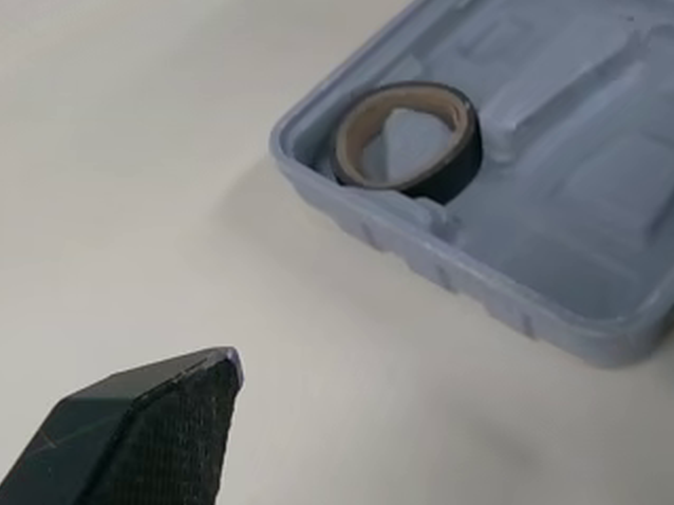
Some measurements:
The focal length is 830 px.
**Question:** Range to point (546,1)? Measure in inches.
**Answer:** About 10.2 in.

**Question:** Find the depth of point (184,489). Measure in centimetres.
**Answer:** Close to 8.3 cm.

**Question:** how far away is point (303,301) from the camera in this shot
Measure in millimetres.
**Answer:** The depth is 218 mm.

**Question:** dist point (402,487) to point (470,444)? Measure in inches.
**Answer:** Just about 0.7 in.

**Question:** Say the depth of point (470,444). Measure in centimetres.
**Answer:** I'd say 18.1 cm.

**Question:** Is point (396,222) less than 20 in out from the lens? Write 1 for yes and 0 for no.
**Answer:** 1

